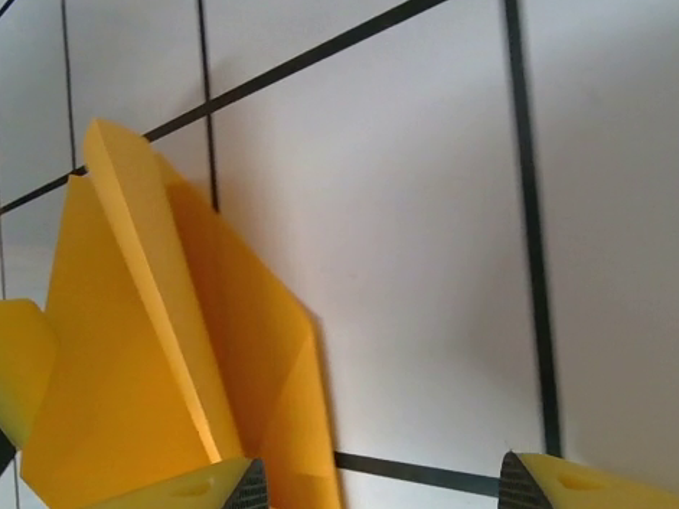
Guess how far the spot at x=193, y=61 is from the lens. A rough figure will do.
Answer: Its depth is about 18 cm.
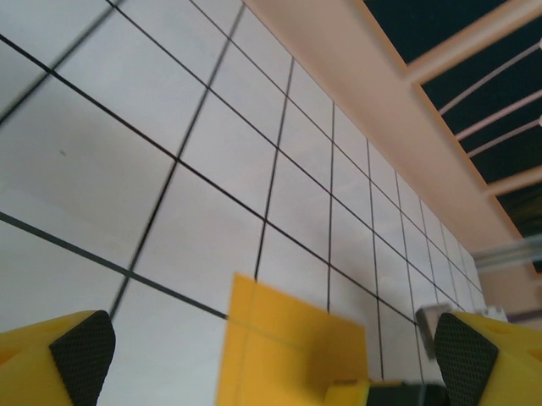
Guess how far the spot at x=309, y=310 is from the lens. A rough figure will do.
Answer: Its depth is about 31 cm.
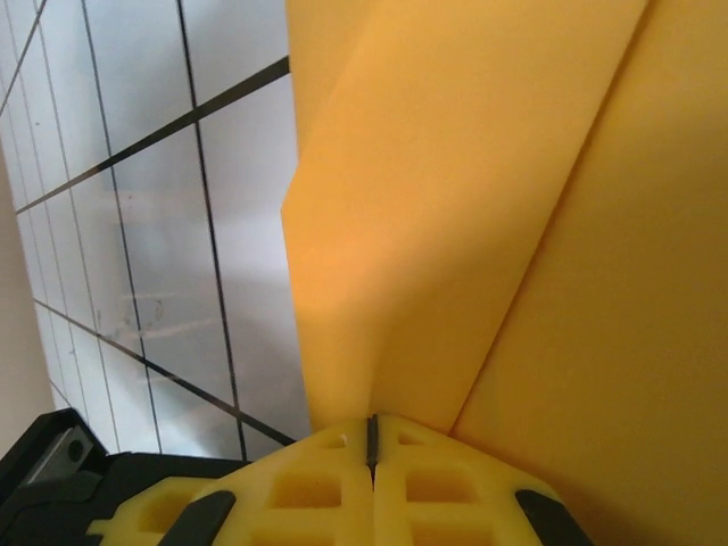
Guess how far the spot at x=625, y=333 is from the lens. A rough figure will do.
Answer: Its depth is about 6 cm.
